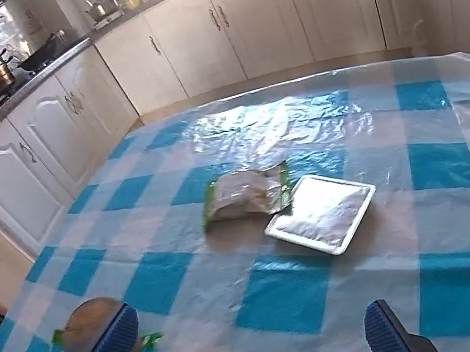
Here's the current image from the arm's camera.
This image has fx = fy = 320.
Question: Considering only the kettle and the silver pouch, is the kettle in the background or the foreground?
a. the foreground b. the background
Answer: b

Question: Of the two sideways gaps around the kettle, is the gap to the left border the larger one?
a. no b. yes
Answer: a

Question: If you covered the half of the photo that doesn't show the kettle, which half would stay visible, right or left?
a. left b. right
Answer: a

Question: If something moved straight from the lens to each object at the same pace, which trip, to the kettle or the green wrapper, would be quicker?
a. the kettle b. the green wrapper
Answer: b

Question: Counting pixel rows from the top of the image, which of the kettle or the silver pouch has the higher row index?
a. the silver pouch b. the kettle
Answer: a

Question: Suppose a toss meant for the silver pouch hit the green wrapper instead. Did it go wide to the right or left of the target, as seen by the camera?
a. left b. right
Answer: a

